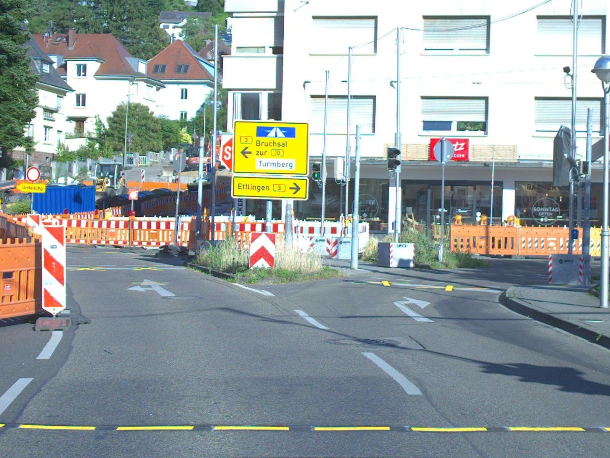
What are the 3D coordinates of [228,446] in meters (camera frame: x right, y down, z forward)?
(-0.49, 1.39, 8.44)

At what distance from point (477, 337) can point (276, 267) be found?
11289 millimetres

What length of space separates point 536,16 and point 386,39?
569 centimetres

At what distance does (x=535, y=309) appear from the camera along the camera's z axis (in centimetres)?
2007

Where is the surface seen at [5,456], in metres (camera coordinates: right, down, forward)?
(-1.83, 1.38, 8.00)

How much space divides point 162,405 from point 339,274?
18.5 metres

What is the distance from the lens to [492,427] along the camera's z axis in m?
9.30

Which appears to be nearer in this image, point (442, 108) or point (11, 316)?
point (11, 316)

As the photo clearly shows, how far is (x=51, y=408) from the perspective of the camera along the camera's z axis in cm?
984

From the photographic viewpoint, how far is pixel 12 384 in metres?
11.2

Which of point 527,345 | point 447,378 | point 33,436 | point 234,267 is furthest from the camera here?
point 234,267

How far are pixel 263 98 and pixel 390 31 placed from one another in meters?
7.19

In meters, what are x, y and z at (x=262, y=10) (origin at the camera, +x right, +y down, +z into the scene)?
(-1.65, -8.42, 50.68)

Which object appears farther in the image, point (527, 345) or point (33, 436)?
point (527, 345)

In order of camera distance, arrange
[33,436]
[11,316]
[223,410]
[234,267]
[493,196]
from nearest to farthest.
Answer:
[33,436] → [223,410] → [11,316] → [234,267] → [493,196]

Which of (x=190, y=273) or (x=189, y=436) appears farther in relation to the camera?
(x=190, y=273)

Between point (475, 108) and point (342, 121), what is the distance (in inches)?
198

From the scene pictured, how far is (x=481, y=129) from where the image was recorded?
48.8m

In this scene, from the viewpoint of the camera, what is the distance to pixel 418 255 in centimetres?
3280

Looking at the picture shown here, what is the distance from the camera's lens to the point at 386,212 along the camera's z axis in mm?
49198

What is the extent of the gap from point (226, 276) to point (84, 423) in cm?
1920

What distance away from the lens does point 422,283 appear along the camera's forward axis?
2691 centimetres

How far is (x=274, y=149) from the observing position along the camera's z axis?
29139 mm
